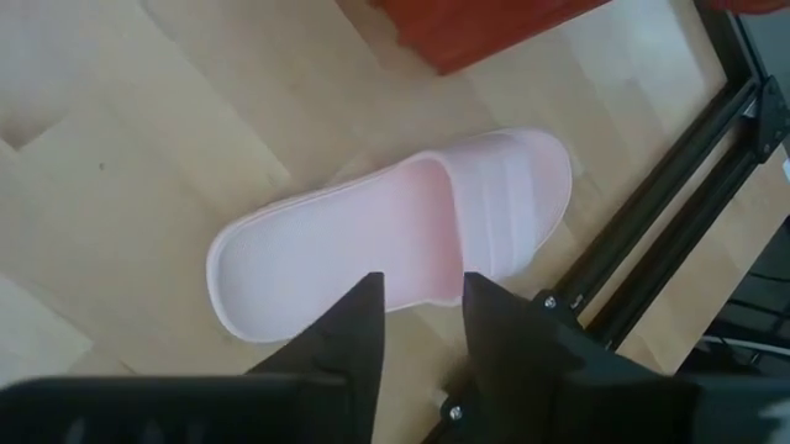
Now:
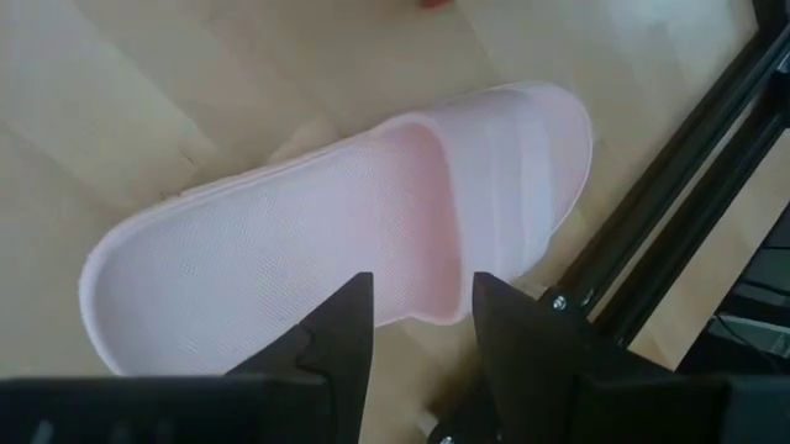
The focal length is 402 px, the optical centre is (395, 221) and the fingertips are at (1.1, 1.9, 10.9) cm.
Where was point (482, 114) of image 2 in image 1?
[478, 151]
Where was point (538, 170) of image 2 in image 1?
[524, 196]
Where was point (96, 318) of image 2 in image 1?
[218, 292]
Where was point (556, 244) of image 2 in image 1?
[546, 255]
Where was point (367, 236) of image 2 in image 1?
[393, 240]
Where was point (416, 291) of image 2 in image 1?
[430, 283]
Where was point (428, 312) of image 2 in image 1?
[442, 299]
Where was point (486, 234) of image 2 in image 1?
[483, 239]
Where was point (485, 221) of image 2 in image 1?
[482, 229]
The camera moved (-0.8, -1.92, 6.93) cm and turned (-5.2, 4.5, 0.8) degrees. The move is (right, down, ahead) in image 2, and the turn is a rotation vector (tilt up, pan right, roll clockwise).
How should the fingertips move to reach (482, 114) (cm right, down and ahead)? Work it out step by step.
Match in image 1: (478, 151)
Lens distortion: small
Corrected for the turn = (478, 151) rotated by (5.2, -4.5, -0.8) degrees = (446, 113)
Shift in x = 446 − 482 = -36 px
Pixels from centre = 446 − 395 = 51 px
Depth = (focal length × move right − pixels from centre × move ahead) ÷ shift = (402 × (-0.8) − 51 × 6.93) ÷ (-36) = (-321.6 − 353.43) ÷ (-36) = -675.03 ÷ (-36) = 18.8 cm
Right of the camera = (x − centre x) × depth ÷ focal length = (482 − 395) × 18.8 ÷ 402 = 4.1 cm
Down from the camera = (y − centre y) × depth ÷ focal length = (114 − 221) × 18.8 ÷ 402 = -5.0 cm
From the fingertips = (right, down, depth) − fingertips = (4.1, -5.0, 18.8) − (1.1, 1.9, 10.9) = (3.0, -6.9, 7.9) cm
Between the fingers? no
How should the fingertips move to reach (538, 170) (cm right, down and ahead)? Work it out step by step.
Match in image 1: (524, 196)
Lens distortion: small
Corrected for the turn = (524, 196) rotated by (5.2, -4.5, -0.8) degrees = (490, 158)
Shift in x = 490 − 538 = -48 px
Pixels from centre = 490 − 395 = 95 px
Depth = (focal length × move right − pixels from centre × move ahead) ÷ shift = (402 × (-0.8) − 95 × 6.93) ÷ (-48) = (-321.6 − 658.35) ÷ (-48) = -979.95 ÷ (-48) = 20.4 cm
Right of the camera = (x − centre x) × depth ÷ focal length = (538 − 395) × 20.4 ÷ 402 = 7.3 cm
Down from the camera = (y − centre y) × depth ÷ focal length = (170 − 221) × 20.4 ÷ 402 = -2.6 cm
From the fingertips = (right, down, depth) − fingertips = (7.3, -2.6, 20.4) − (1.1, 1.9, 10.9) = (6.2, -4.5, 9.5) cm
Between the fingers? no
